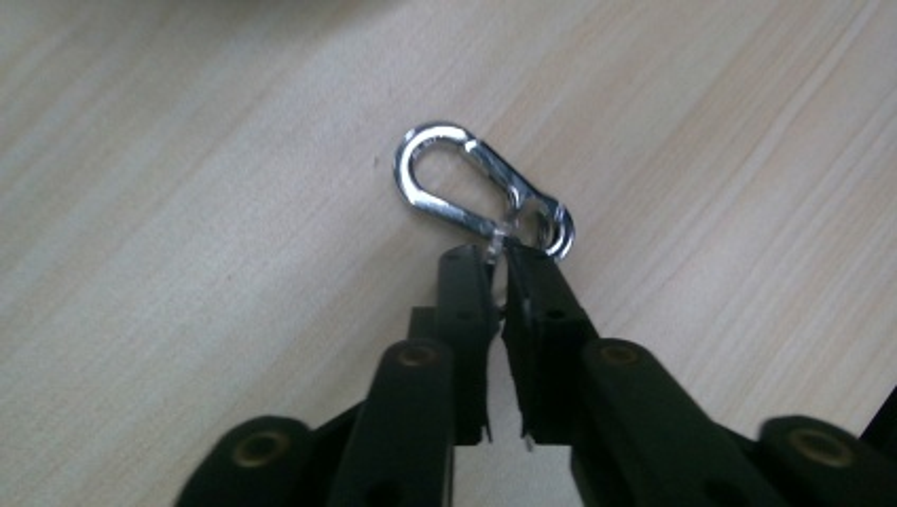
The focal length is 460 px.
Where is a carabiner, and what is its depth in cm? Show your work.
Pixel: (441, 132)
Opposite edges: (399, 150), (572, 225)
Span in pixels = sqrt((572 - 399)^2 + (225 - 150)^2) = 189 px
Physical span ≈ 4.9 cm
Depth = focal length * physical span / span in pixels = 460 * 4.9 / 189 = 11.9 cm
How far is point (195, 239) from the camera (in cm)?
10.7
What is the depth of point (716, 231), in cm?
13.2
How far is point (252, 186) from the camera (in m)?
0.109
